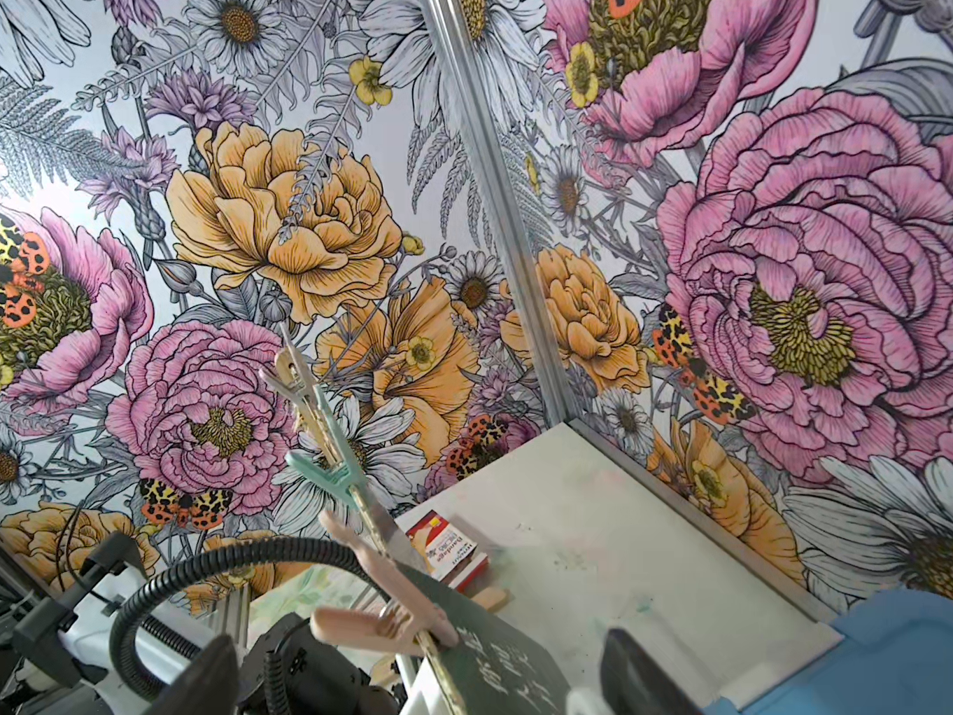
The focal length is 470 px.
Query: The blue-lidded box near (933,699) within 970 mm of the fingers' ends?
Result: yes
